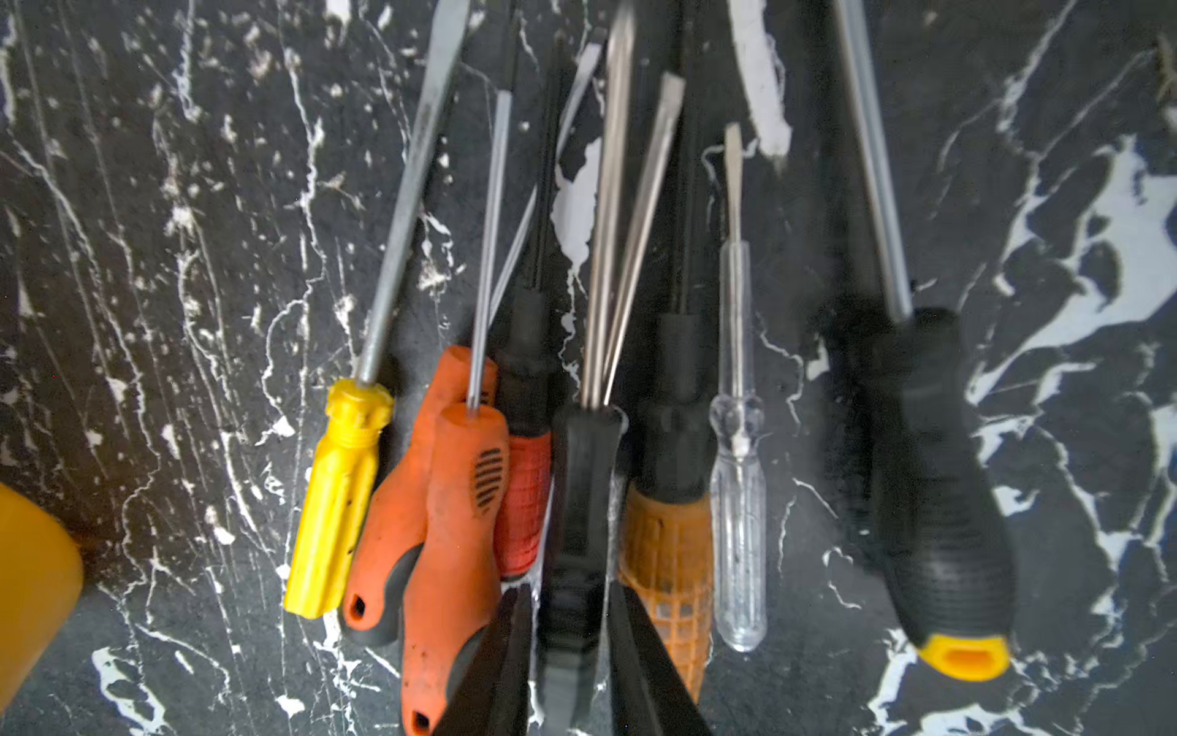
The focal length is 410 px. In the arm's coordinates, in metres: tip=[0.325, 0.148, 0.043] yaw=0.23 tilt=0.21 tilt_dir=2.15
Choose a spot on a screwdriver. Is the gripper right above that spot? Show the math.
Screwdriver: pixel (946, 560)
Where the gripper would land: (574, 609)
Error right in the picture ≈ 0.086 m
Error up in the picture ≈ 0.011 m
Picture right, in the arm's axes = (cos(yaw), sin(yaw)) = (cos(0.23), sin(0.23)) = (0.974, 0.228)
Picture up, in the arm's axes = (-sin(yaw), cos(yaw)) = (-0.228, 0.974)
Move = error right * picture right + error up * picture up = 0.086 * (0.974, 0.228) + 0.011 * (-0.228, 0.974) = (0.081, 0.030) m
Goal = tip + move = (0.325, 0.148) + (0.081, 0.030) = (0.406, 0.178) m
Length of the move = sqrt(0.081^2 + 0.030^2) = 0.086 m
Lined up (within 0.02 m)? 0.086 >= 0.02, so no
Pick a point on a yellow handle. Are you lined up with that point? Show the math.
Yellow handle: pixel (333, 507)
Where the gripper would land: (574, 609)
Error right in the picture ≈ -0.066 m
Error up in the picture ≈ 0.011 m
Picture right, in the arm's axes = (cos(yaw), sin(yaw)) = (cos(0.23), sin(0.23)) = (0.974, 0.228)
Picture up, in the arm's axes = (-sin(yaw), cos(yaw)) = (-0.228, 0.974)
Move = error right * picture right + error up * picture up = -0.066 * (0.974, 0.228) + 0.011 * (-0.228, 0.974) = (-0.067, -0.004) m
Goal = tip + move = (0.325, 0.148) + (-0.067, -0.004) = (0.258, 0.144) m
Length of the move = sqrt((-0.067)^2 + (-0.004)^2) = 0.067 m
Lined up (within 0.02 m)? 0.067 >= 0.02, so no
